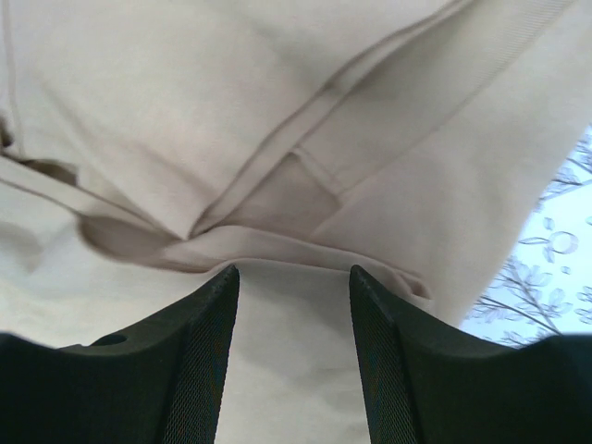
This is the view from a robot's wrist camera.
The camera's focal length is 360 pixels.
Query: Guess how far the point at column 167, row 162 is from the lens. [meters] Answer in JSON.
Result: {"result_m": 0.165}
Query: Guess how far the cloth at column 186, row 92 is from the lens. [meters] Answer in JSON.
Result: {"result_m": 0.155}
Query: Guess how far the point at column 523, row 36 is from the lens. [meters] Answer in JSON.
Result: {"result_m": 0.123}
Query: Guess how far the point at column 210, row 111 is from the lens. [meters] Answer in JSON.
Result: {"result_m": 0.155}
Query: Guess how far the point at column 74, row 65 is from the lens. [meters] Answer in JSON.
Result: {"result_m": 0.163}
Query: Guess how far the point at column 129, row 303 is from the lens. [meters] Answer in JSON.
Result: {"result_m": 0.182}
